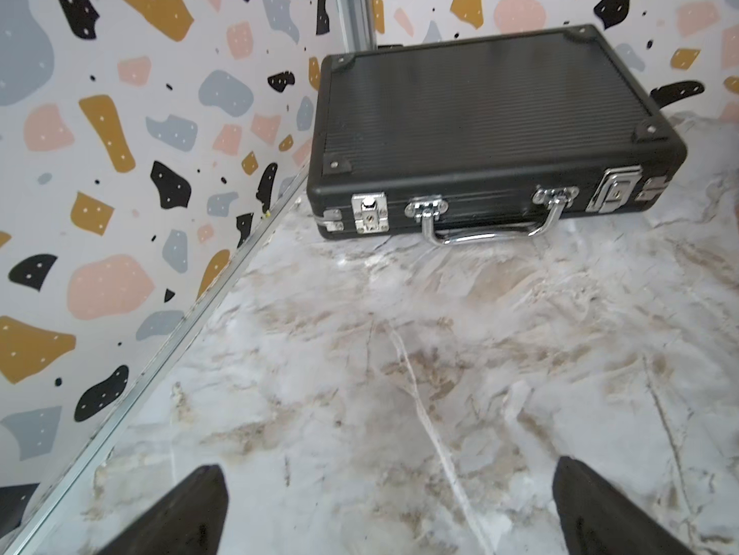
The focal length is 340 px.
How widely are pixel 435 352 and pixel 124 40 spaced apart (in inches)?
11.96

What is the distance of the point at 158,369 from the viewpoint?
32.7 centimetres

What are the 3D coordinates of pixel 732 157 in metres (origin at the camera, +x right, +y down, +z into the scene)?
(0.351, -0.108, 0.309)

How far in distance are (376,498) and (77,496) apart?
0.657ft

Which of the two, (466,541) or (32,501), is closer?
(466,541)

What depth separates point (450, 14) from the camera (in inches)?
16.01

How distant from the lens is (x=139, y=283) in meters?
0.312

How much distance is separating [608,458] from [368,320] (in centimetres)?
18.1

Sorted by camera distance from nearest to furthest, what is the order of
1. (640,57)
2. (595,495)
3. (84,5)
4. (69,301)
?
1. (595,495)
2. (84,5)
3. (69,301)
4. (640,57)

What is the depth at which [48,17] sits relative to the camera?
0.221 m

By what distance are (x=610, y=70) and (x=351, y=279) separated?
29.5 cm

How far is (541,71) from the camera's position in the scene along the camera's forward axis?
315 millimetres

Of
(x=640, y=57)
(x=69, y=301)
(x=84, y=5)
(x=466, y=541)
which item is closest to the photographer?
(x=466, y=541)

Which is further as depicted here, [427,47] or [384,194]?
[427,47]

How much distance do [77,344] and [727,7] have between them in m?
0.627

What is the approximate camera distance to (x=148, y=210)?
302 mm

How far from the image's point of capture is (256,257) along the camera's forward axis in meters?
0.325

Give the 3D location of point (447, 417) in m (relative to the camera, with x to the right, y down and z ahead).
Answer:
(0.054, 0.090, 0.227)

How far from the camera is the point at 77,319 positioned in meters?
0.280

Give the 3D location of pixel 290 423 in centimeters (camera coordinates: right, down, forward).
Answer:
(-5.5, 9.6, 24.0)

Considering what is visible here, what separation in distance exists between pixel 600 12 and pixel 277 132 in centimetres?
36.2

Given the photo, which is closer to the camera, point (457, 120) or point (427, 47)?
point (457, 120)

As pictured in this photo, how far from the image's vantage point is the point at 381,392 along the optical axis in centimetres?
24.3
